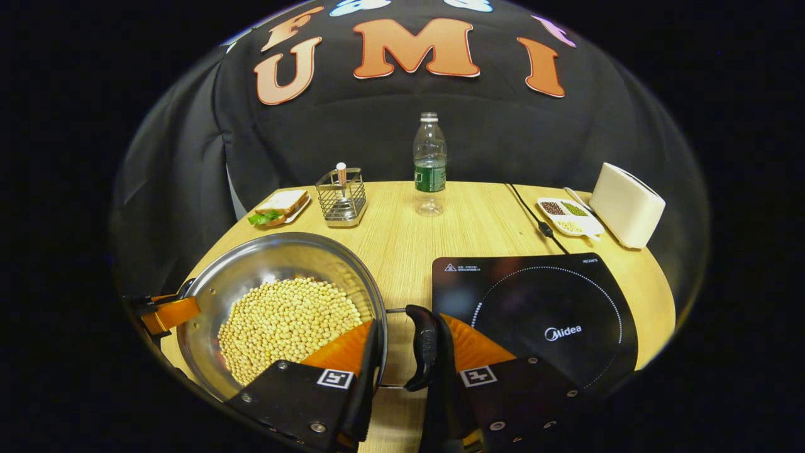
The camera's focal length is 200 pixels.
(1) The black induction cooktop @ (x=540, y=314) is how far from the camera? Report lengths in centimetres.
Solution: 16.9
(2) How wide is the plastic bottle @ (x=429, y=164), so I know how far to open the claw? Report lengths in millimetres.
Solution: 64
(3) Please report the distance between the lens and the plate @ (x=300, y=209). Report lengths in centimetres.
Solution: 48.8
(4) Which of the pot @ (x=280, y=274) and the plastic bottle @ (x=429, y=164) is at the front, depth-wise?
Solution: pot
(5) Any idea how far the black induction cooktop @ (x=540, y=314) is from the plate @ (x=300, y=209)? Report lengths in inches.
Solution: 22.1
